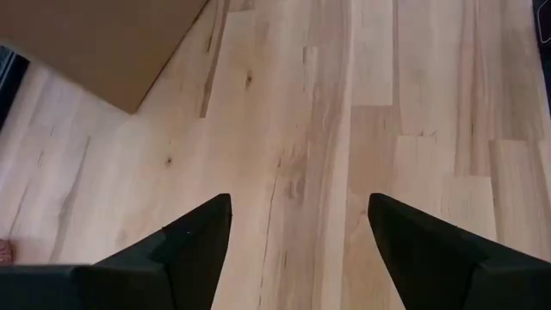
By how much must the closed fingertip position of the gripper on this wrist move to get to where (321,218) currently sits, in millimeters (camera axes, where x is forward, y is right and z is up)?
(182, 36, -45)

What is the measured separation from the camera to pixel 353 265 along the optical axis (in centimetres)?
27.1

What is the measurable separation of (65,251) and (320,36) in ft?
1.397

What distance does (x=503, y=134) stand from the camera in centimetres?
27.6

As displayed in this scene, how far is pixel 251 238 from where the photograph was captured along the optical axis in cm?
30.1

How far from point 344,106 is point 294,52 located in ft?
0.337

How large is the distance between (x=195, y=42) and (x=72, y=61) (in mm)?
163

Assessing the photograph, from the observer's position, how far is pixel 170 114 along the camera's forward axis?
0.376m

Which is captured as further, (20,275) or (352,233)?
(352,233)

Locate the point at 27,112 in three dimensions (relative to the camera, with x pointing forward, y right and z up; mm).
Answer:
(442, -402, 72)

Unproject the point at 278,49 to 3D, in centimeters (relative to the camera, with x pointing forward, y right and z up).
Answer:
(36.8, 0.1, 14.3)

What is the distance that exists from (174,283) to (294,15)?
0.390 m

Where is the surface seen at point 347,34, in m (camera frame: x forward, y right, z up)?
(0.352, 0.088, 0.155)

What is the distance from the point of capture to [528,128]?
10.71 inches

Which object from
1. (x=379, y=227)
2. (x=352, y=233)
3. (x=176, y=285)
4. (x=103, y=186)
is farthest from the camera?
(x=103, y=186)

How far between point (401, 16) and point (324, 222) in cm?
26.9

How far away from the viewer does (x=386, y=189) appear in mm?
285

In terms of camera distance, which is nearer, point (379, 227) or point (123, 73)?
point (379, 227)

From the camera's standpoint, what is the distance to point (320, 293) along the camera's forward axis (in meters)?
0.269

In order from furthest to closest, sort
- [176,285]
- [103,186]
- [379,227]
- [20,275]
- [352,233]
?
1. [103,186]
2. [352,233]
3. [379,227]
4. [176,285]
5. [20,275]

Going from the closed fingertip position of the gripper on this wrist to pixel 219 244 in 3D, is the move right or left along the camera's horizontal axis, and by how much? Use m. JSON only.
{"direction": "left", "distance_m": 0.029}

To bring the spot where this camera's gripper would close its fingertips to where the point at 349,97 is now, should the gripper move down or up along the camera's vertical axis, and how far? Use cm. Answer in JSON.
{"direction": "up", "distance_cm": 8.9}

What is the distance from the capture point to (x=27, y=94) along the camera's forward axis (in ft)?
1.489

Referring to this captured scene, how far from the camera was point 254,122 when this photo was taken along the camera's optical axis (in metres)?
0.343

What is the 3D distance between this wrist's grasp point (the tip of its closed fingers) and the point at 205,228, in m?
0.045

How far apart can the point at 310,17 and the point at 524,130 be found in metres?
0.276
